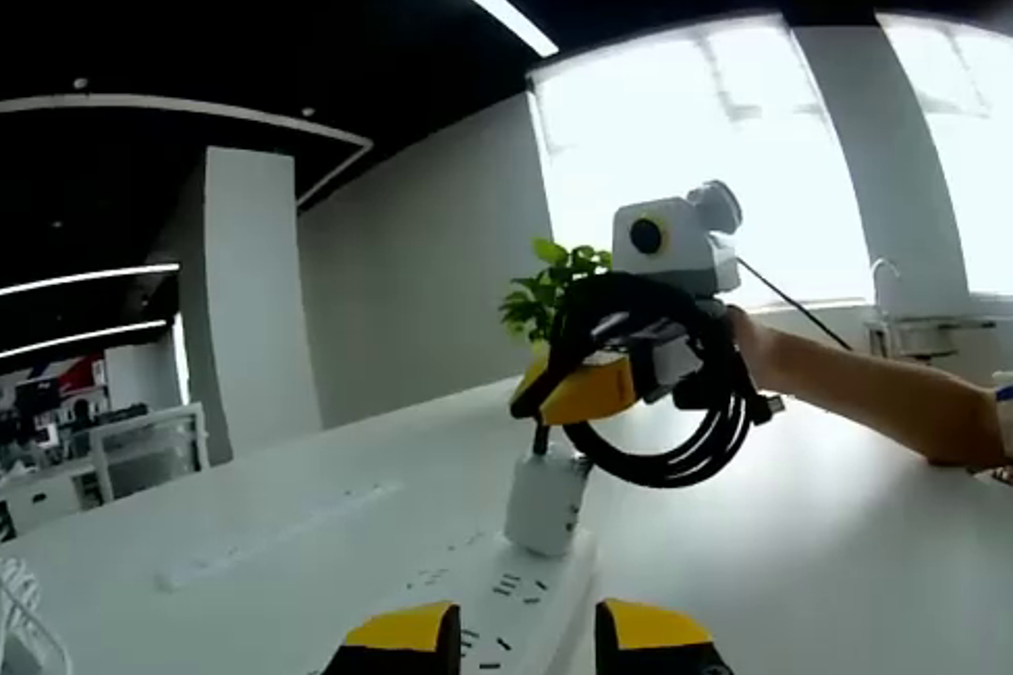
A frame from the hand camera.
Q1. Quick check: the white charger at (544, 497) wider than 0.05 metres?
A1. no

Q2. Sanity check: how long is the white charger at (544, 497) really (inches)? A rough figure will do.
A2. approximately 2 inches

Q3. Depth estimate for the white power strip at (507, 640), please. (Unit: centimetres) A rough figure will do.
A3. approximately 16 centimetres

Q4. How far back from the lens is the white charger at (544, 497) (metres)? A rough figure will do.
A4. approximately 0.21 metres

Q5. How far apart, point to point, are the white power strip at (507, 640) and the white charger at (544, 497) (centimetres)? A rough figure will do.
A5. approximately 7 centimetres

